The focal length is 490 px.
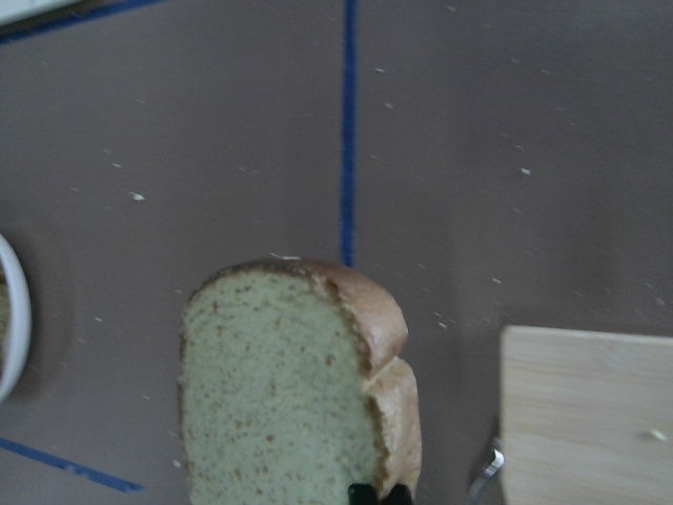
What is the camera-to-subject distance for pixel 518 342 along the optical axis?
25.5 cm

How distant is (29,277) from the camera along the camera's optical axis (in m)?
0.457

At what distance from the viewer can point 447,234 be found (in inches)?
11.34

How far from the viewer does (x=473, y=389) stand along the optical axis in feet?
0.913

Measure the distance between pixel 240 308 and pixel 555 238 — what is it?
0.609 feet

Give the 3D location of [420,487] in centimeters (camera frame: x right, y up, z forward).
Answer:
(4.9, -14.1, 28.9)

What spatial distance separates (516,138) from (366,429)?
19.7 centimetres

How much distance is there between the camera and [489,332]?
10.87 inches

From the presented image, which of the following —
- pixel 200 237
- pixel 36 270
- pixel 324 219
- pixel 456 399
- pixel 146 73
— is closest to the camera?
pixel 456 399

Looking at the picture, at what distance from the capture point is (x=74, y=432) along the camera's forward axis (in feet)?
1.402

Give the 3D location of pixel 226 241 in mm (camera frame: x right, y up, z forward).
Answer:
(-81, 7, 356)

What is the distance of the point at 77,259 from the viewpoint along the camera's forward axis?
42.8cm

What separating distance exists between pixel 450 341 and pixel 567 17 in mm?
190

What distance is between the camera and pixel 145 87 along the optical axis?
15.45 inches

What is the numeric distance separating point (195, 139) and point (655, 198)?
0.302 meters

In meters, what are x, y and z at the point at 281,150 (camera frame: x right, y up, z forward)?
(-0.039, 0.069, 0.337)

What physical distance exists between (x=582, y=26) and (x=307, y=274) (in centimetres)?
22.0

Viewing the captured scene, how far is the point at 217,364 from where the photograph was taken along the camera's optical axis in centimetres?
16.3

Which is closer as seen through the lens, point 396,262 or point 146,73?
point 396,262

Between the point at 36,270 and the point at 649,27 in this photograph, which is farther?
the point at 36,270

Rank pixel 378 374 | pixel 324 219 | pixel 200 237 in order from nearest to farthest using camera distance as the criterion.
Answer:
1. pixel 378 374
2. pixel 324 219
3. pixel 200 237

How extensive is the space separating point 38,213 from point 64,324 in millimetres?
108

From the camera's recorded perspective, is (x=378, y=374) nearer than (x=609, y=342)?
Yes
